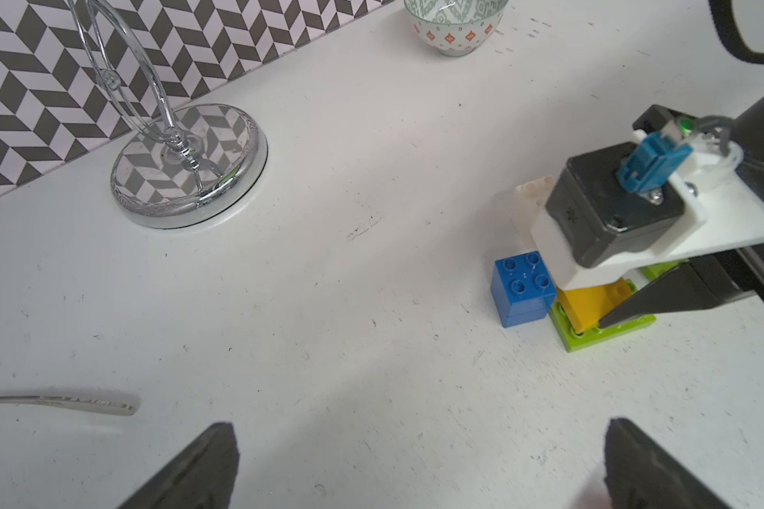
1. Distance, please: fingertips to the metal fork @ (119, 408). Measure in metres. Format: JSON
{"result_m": 0.254}
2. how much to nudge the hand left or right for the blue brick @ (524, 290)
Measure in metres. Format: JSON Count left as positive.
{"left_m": -0.081}
